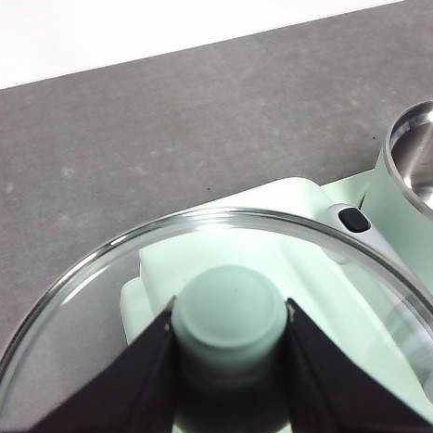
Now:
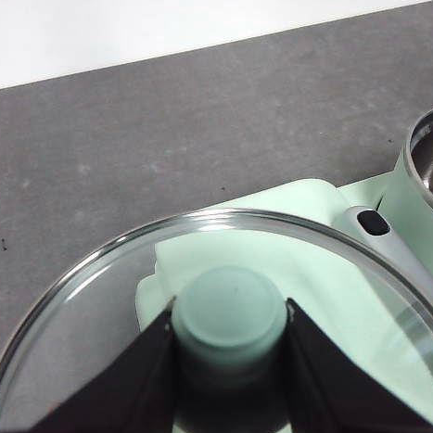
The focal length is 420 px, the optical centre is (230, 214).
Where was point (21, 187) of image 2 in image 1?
[5, 192]
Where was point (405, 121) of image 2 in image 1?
[389, 119]
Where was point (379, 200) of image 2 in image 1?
[362, 198]
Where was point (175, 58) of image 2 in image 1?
[160, 60]
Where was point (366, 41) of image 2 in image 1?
[350, 39]
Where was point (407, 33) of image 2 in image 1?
[390, 31]
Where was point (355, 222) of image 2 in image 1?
[337, 220]
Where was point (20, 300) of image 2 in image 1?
[5, 306]
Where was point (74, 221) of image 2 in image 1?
[59, 224]
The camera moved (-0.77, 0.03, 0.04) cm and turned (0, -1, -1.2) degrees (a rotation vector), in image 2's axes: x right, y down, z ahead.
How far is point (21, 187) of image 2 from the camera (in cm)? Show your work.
In image 1: (5, 192)
Lens distortion: small
Without the rotation = (5, 192) rotated by (0, 1, 1.2) degrees = (15, 188)
Disparity in x = 15 - 21 = -6 px, too small to triangulate
Depth ≈ 47.0 cm
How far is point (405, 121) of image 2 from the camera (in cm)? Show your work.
In image 1: (389, 119)
Lens distortion: small
Without the rotation = (389, 119) rotated by (0, 1, 1.2) degrees = (399, 122)
Disparity in x = 399 - 405 = -6 px, too small to triangulate
Depth ≈ 55.1 cm
